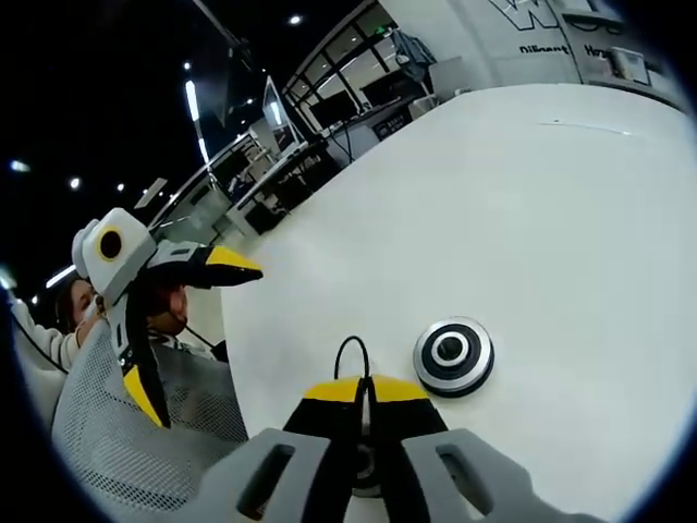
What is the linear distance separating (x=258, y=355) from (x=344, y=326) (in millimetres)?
110

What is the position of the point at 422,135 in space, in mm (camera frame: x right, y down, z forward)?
(151, -316, 472)

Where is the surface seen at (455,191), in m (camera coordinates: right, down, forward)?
(0.111, -0.088, 0.237)

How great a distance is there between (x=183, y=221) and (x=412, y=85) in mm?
4843

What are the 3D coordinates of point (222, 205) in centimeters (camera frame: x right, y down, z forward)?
(-284.0, -132.1, 411.5)

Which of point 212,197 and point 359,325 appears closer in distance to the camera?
point 359,325

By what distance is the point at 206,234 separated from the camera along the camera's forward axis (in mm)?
4163

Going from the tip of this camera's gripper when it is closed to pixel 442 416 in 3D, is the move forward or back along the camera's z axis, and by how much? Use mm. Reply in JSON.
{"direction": "back", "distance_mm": 28}

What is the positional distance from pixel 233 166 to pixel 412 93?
272.7cm

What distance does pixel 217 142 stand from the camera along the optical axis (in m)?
3.478

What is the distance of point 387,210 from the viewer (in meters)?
0.287

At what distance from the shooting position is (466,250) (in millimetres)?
171

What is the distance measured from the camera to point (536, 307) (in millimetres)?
107

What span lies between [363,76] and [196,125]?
286.2 cm

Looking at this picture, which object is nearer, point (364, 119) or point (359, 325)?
point (359, 325)

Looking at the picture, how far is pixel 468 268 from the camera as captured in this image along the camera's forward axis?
15.7cm

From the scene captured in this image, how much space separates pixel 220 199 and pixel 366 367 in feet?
16.684

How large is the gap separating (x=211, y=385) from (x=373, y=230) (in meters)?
0.266

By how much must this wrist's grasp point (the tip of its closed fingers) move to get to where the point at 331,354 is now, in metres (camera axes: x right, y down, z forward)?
(-0.025, 0.005, 0.045)

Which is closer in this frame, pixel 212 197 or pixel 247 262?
pixel 247 262

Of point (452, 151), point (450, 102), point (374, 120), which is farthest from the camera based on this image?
point (374, 120)

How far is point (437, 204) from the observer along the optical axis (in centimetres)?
23.7

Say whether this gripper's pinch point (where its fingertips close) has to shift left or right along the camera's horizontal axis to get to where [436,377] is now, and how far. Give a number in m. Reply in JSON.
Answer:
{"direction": "right", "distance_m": 0.034}

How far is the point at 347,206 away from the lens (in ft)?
1.205

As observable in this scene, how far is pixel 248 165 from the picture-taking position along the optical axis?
3.066 meters

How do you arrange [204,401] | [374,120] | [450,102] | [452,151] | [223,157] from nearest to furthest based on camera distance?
[204,401], [452,151], [450,102], [374,120], [223,157]

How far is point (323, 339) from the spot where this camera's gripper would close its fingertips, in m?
0.070
